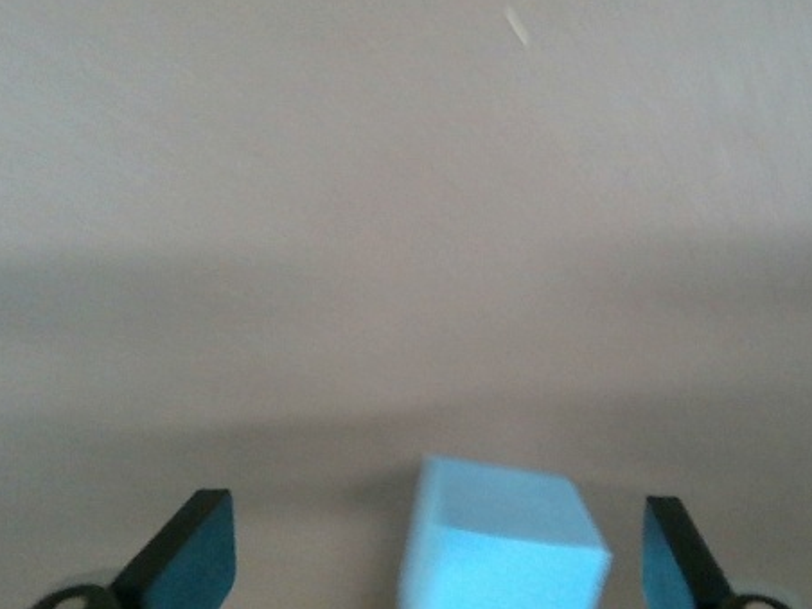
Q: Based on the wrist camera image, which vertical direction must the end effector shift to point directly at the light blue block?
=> down
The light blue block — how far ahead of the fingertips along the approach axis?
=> 44 mm
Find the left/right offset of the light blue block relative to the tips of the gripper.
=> right by 18 mm
